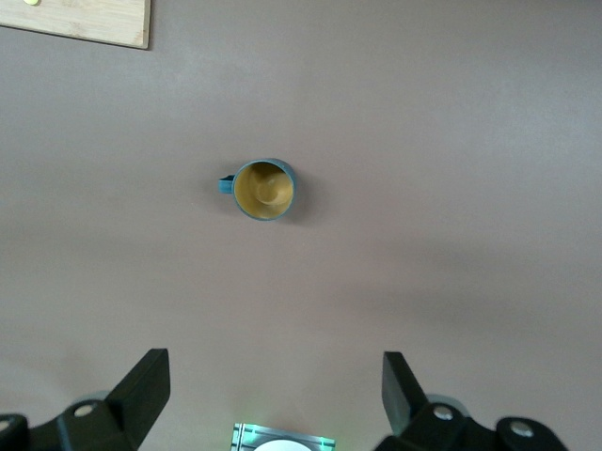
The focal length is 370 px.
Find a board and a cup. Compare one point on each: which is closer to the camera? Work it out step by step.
Board: at (118, 23), depth ≈ 51.5 cm
Cup: at (261, 187), depth ≈ 57.5 cm
Compare the depths: 51.5 < 57.5
Answer: board
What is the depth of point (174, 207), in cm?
59.2
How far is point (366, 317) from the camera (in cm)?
62.2
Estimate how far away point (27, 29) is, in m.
0.530
